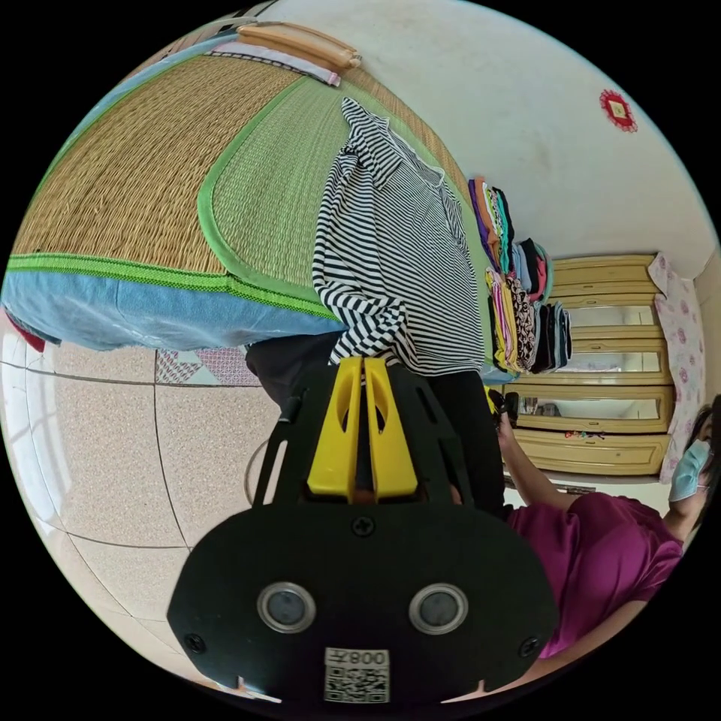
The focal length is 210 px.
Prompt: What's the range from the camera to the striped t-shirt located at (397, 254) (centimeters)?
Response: It's roughly 45.3 cm from the lens.

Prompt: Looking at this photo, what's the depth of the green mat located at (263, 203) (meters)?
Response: It's roughly 0.239 m from the lens.

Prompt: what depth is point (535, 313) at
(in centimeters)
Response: Roughly 152.7 cm.

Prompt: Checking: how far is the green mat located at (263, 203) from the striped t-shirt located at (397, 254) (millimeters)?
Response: Looks like 315 mm.

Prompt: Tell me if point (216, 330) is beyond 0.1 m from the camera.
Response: yes

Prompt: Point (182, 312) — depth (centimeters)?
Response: I'd say 21.0 cm.

